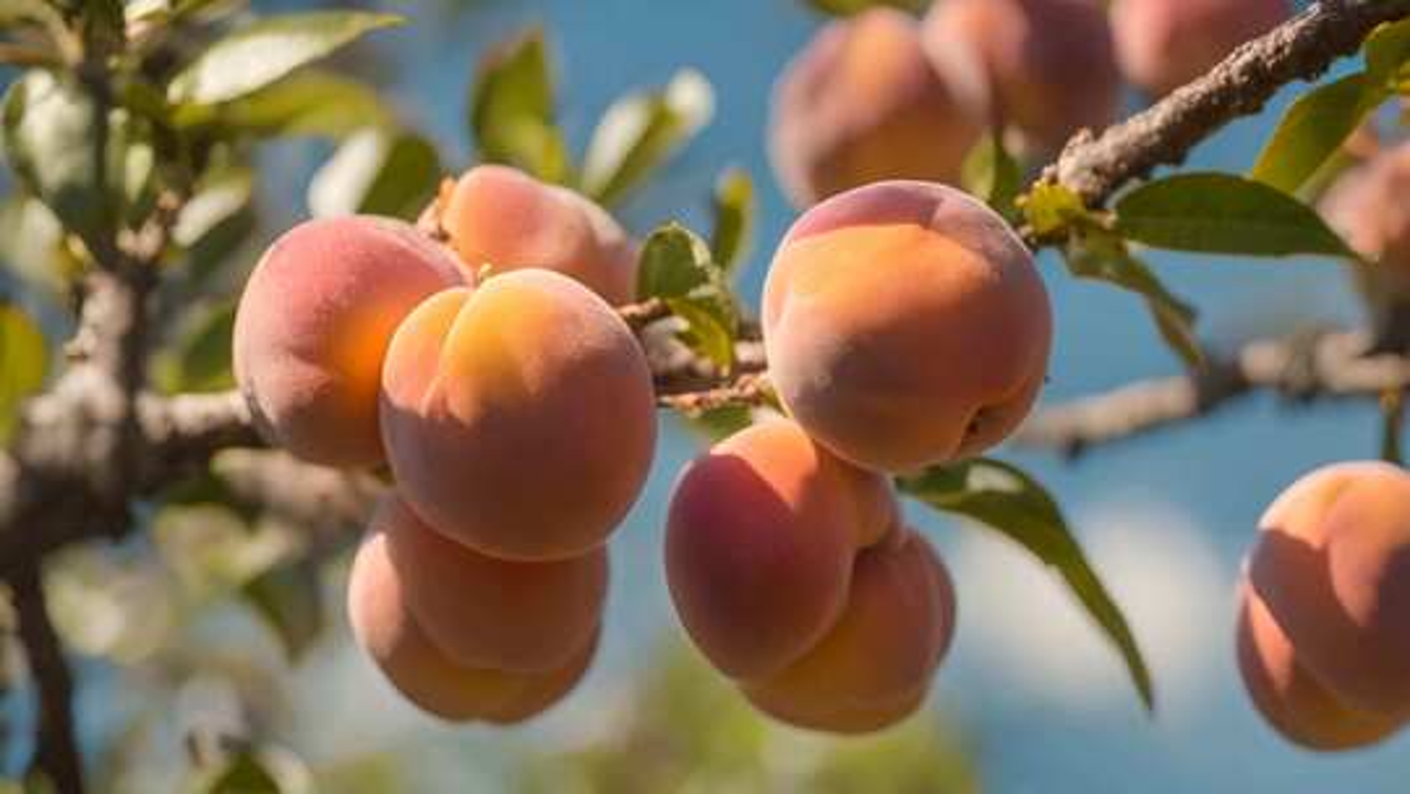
Find the depth of the peach at <518, 416>.
=> Close to 0.752 metres.
Find the depth of the blurred leaf at <1032, 534>.
=> Close to 0.862 metres.
Find the depth of the cluster of peaches at <580, 434>.
=> Close to 0.751 metres.
